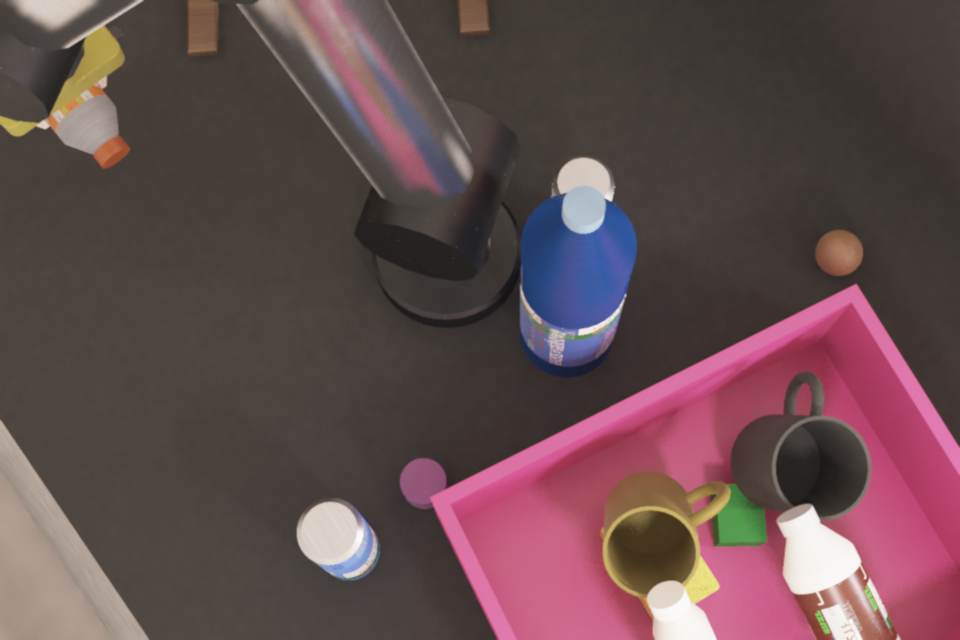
Q: I'd like to know the distance between the ball at column 839, row 252 and the cylinder at column 422, row 482. Round it.
A: 43 centimetres.
Q: I'd like to know the distance between the spot at pixel column 593, row 507 and the bottle at column 573, row 280. Round it.
A: 28 centimetres.
Q: I'd like to know the distance between the spot at pixel column 695, row 56 and the mug at column 804, row 460. Round it.
A: 43 centimetres.
Q: I'd like to know the distance between the spot at pixel column 170, row 572 and the spot at pixel column 235, row 216. Round it.
A: 34 centimetres.
